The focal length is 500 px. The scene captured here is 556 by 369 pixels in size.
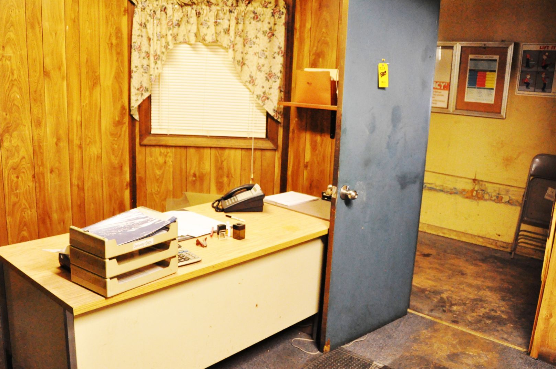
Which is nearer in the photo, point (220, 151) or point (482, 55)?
point (220, 151)

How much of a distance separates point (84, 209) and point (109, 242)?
209 cm

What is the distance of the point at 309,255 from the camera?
285 cm

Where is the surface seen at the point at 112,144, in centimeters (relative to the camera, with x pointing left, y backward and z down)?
(125, -379, -30)

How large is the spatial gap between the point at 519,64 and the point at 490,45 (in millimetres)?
323

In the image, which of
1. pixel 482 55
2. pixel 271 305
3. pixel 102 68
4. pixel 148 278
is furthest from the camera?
pixel 482 55

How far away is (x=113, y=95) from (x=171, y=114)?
0.46 metres

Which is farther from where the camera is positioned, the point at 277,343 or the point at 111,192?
the point at 111,192

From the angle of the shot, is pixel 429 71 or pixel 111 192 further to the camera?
pixel 111 192

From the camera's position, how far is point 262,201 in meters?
3.07

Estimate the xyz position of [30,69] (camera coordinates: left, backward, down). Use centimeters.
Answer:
(162, -328, -75)

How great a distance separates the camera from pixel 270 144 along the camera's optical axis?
4046mm

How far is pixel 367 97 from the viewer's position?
9.02 feet

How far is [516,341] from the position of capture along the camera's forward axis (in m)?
3.19

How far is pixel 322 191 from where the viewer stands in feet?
12.9

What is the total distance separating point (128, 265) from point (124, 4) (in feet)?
7.99

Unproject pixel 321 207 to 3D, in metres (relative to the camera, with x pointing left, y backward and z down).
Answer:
(-0.28, -3.22, 0.15)

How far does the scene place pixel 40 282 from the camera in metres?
1.95

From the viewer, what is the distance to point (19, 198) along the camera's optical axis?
3.36 m

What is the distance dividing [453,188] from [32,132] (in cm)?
390

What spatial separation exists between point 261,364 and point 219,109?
2057 mm

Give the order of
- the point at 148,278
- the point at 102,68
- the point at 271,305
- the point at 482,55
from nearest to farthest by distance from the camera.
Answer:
1. the point at 148,278
2. the point at 271,305
3. the point at 102,68
4. the point at 482,55

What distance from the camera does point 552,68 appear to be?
4448 millimetres
